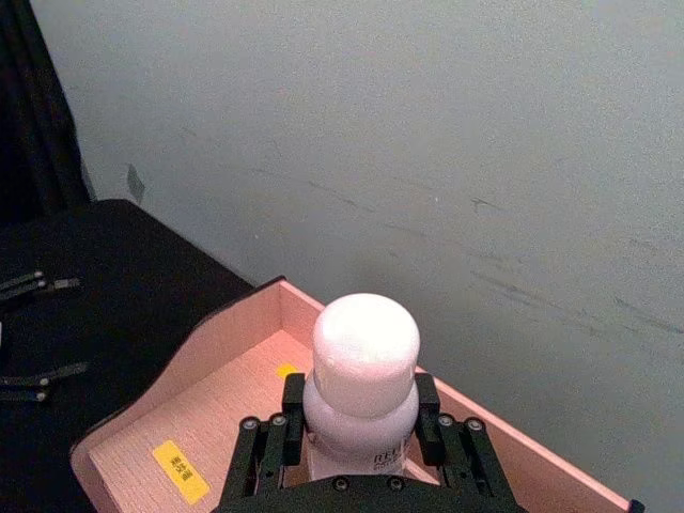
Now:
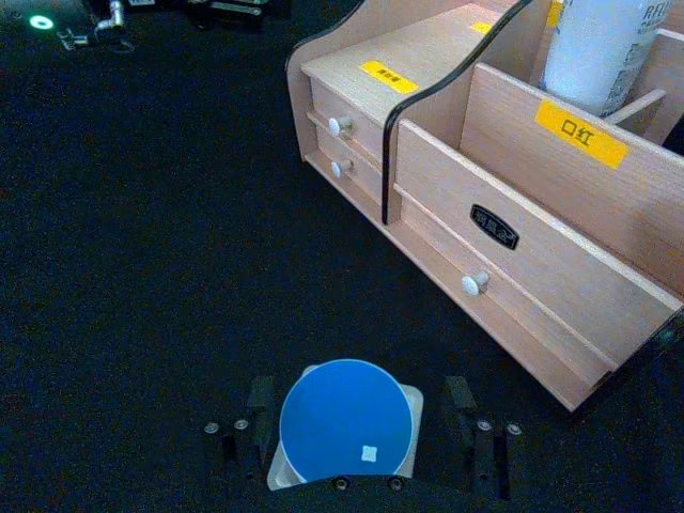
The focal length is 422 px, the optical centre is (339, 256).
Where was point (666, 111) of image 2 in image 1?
out of view
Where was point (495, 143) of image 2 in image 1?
out of view
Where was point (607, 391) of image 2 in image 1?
out of view
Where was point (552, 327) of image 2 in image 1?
out of view
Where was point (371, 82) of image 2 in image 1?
[160, 485]
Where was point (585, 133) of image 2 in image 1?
out of view
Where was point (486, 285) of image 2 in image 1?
out of view
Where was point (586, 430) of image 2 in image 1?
out of view
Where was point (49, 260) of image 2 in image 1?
out of view
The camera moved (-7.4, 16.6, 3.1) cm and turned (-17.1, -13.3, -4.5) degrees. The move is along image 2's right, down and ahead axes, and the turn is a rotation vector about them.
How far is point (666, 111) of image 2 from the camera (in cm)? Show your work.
Same point in image 1: out of view, so can't triangulate
Depth ≈ 22.5 cm
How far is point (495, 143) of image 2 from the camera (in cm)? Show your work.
Same point in image 1: out of view, so can't triangulate
Depth ≈ 26.0 cm
